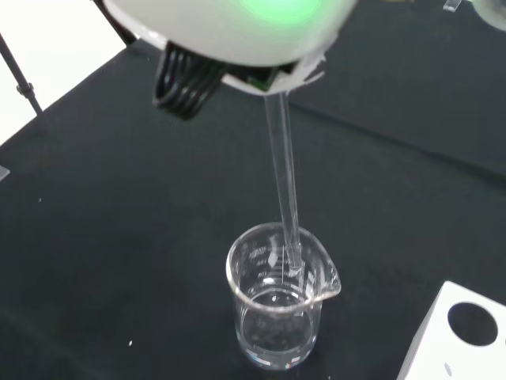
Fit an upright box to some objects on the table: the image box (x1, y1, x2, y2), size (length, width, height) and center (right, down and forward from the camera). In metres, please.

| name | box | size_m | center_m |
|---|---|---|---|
| glass beaker | [226, 222, 341, 370] | [0.070, 0.069, 0.099] | [0.018, 0.081, 0.360] |

